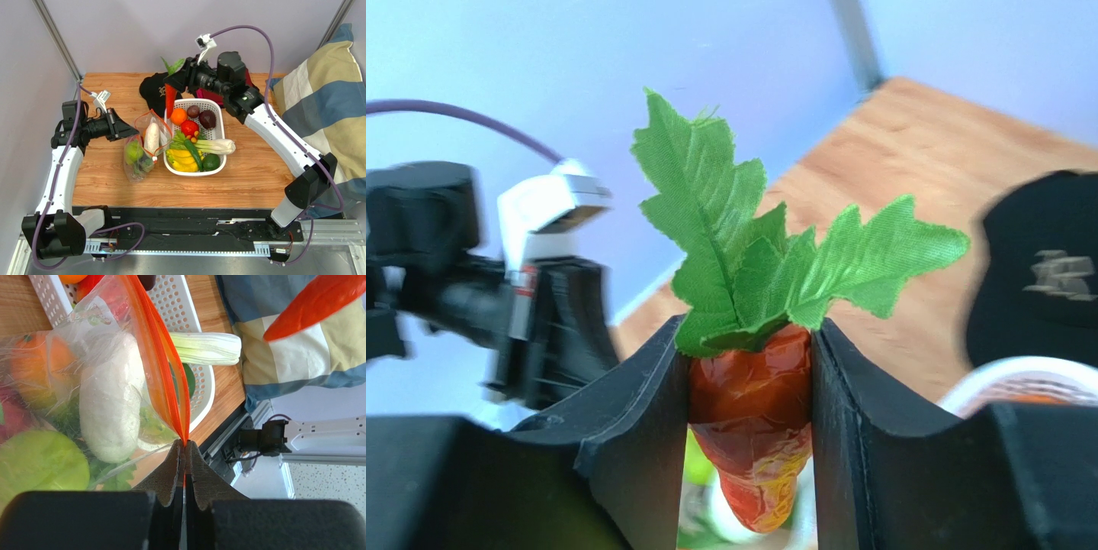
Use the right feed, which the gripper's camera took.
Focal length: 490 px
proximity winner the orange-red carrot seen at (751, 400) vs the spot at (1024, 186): the orange-red carrot seen at (751, 400)
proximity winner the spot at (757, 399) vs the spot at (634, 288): the spot at (757, 399)
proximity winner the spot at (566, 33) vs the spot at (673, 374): the spot at (673, 374)
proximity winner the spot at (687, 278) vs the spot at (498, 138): the spot at (687, 278)
